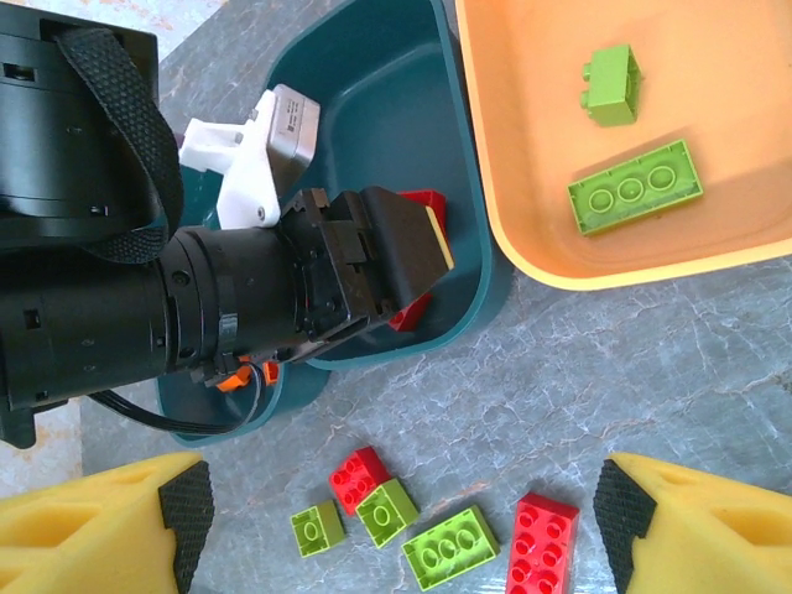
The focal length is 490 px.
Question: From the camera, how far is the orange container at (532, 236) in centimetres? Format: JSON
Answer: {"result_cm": 27}

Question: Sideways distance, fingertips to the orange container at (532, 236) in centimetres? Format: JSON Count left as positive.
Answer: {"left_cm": -7}

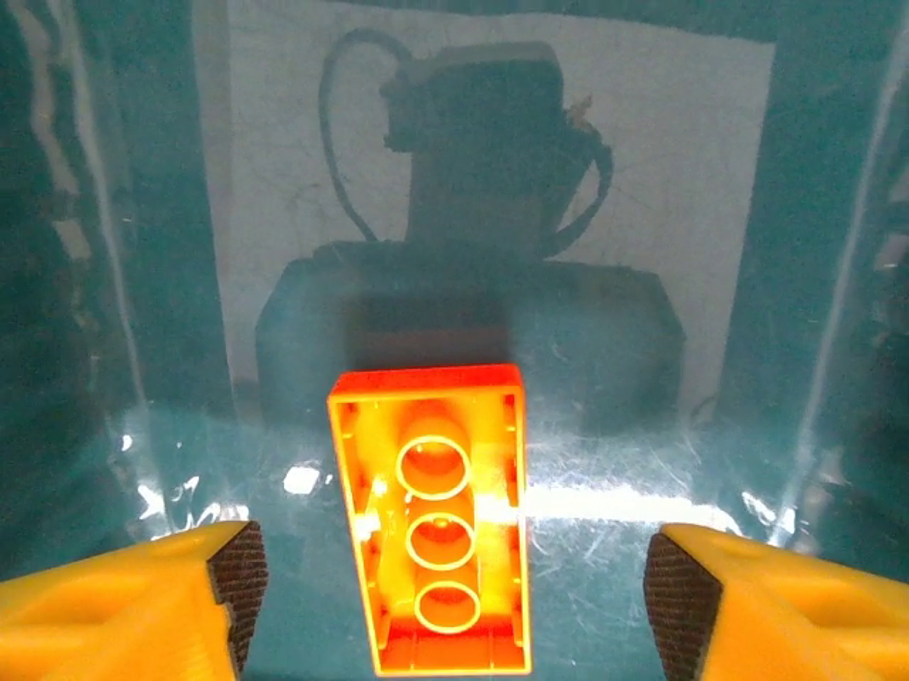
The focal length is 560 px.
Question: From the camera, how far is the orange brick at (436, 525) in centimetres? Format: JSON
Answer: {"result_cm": 11}

